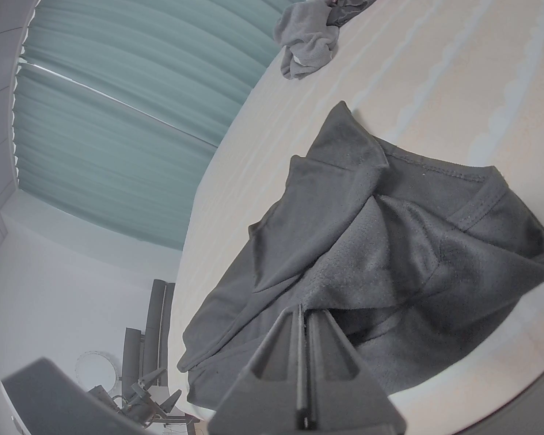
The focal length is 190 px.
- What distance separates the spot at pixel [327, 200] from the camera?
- 16.6 centimeters.
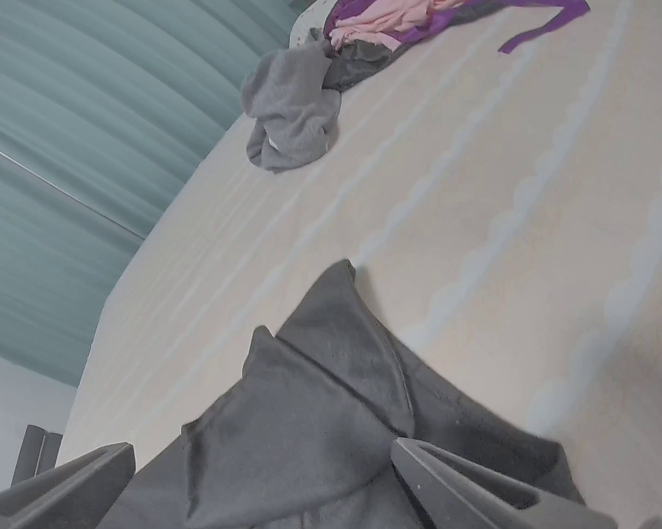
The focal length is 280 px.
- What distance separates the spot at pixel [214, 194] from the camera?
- 63.4 centimeters.
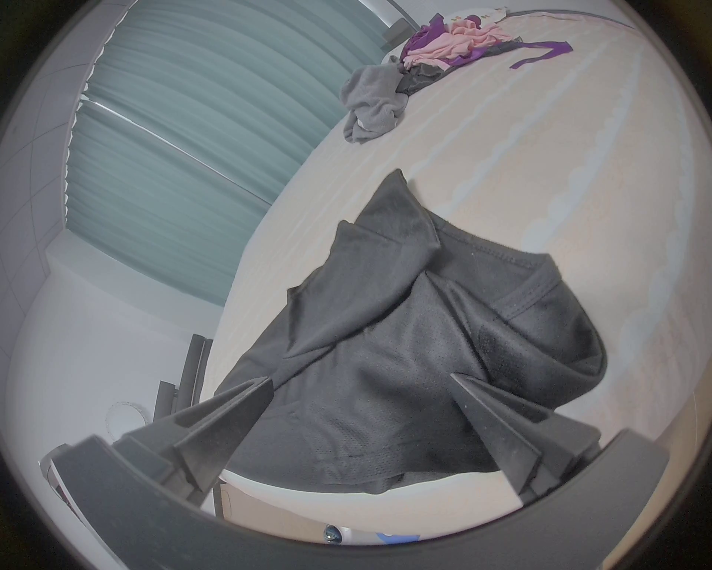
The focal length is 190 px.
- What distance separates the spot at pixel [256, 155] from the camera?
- 122.0 centimeters.
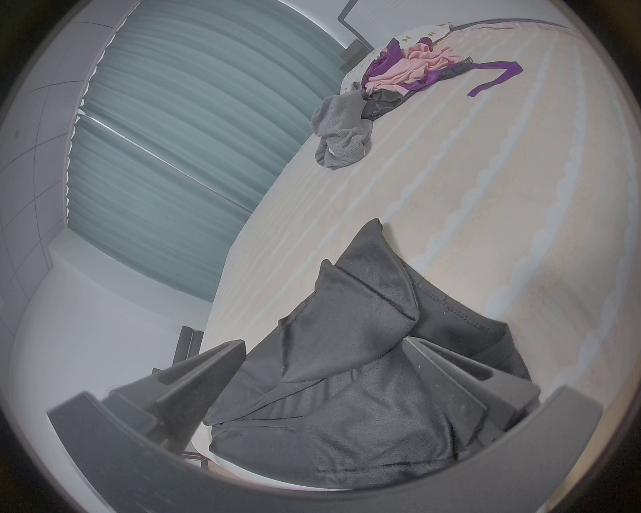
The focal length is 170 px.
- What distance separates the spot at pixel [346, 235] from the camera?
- 25.2 centimeters.
